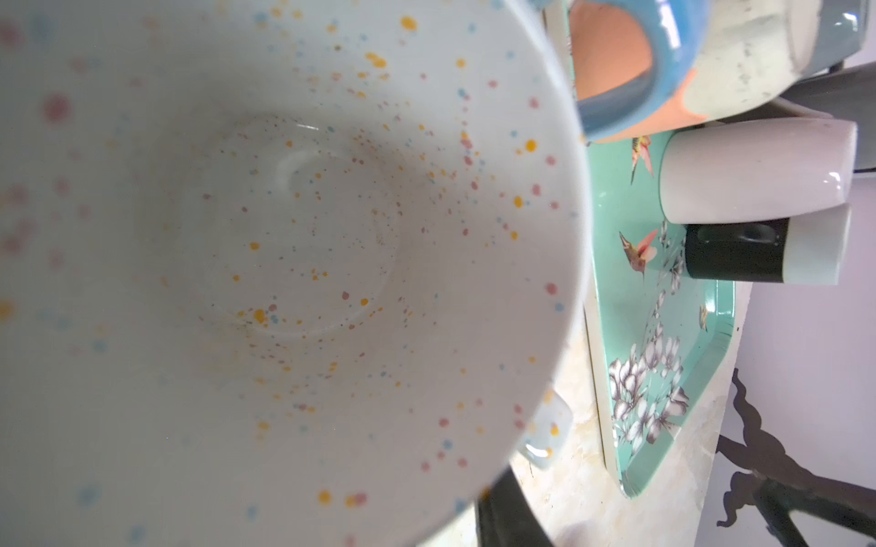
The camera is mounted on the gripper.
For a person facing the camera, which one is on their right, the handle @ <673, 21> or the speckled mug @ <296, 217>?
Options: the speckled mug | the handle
the speckled mug
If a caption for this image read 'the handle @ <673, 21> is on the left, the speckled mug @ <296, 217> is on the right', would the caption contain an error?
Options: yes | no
yes
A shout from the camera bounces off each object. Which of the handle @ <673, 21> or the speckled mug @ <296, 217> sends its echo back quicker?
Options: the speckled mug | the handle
the handle
